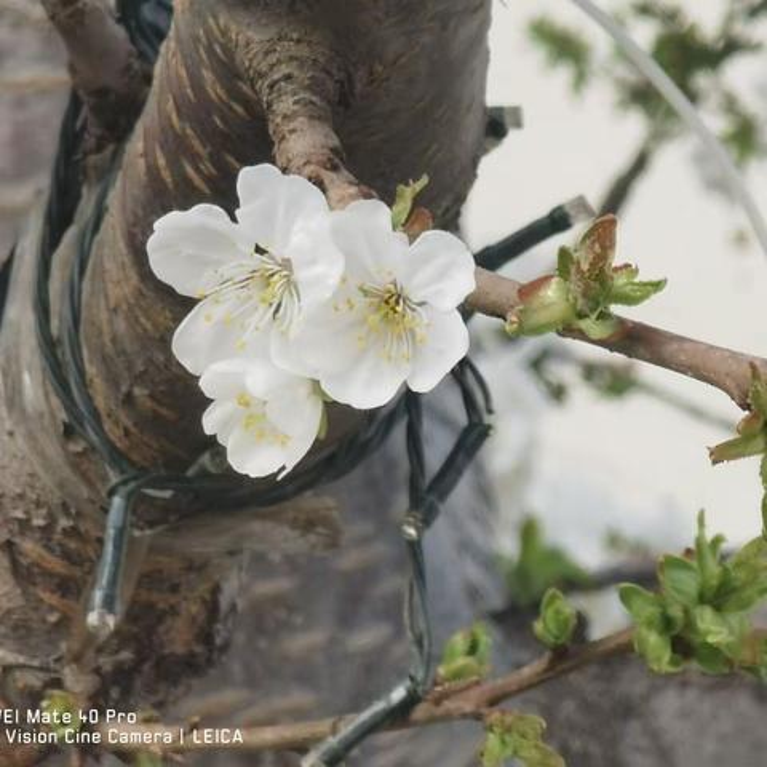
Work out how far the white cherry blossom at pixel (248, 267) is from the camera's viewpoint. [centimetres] 35.1 centimetres
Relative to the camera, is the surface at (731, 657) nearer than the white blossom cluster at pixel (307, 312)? no
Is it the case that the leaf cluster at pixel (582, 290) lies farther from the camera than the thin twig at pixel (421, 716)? no
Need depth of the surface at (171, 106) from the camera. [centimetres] 44.0 centimetres
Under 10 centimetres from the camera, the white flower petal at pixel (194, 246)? no
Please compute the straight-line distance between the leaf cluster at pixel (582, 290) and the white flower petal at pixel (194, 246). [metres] 0.067 metres
